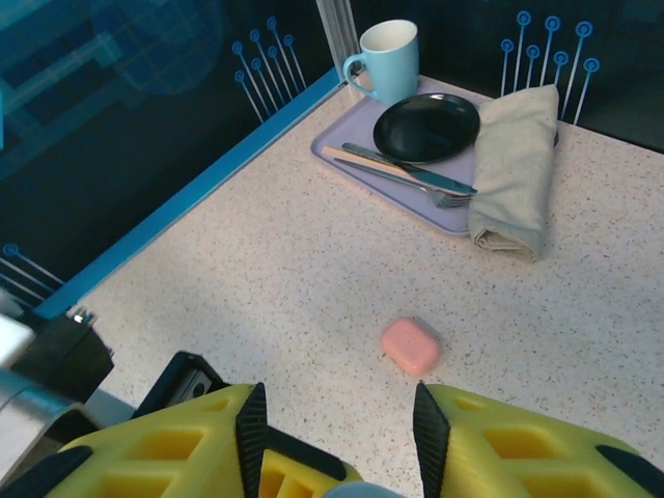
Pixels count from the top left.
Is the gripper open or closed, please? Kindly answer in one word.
Open

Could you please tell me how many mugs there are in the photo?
There is one mug.

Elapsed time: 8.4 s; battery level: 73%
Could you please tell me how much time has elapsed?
The elapsed time is 8.4 s.

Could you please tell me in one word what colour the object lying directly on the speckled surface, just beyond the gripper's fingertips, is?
Pink

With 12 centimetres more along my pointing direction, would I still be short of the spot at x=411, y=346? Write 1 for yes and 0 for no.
1

